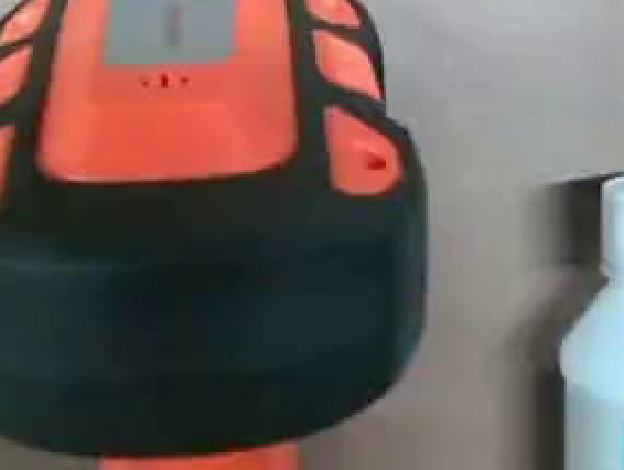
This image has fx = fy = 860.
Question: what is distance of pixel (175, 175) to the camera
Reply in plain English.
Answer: From where the picture was taken, pixel (175, 175) is about 8.9 centimeters away.

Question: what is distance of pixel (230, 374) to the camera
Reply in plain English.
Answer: From where the picture was taken, pixel (230, 374) is about 8.3 centimeters away.

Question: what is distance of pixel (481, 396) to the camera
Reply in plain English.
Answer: From where the picture was taken, pixel (481, 396) is about 21.1 centimeters away.

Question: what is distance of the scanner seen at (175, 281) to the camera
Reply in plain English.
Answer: From where the picture was taken, the scanner seen at (175, 281) is about 8.0 centimeters away.

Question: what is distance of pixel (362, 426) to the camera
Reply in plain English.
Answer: From where the picture was taken, pixel (362, 426) is about 21.2 centimeters away.

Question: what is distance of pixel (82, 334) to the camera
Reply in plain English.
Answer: From where the picture was taken, pixel (82, 334) is about 8.1 centimeters away.

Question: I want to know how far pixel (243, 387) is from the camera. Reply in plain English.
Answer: From the viewpoint of this photo, pixel (243, 387) is 8.4 centimeters away.

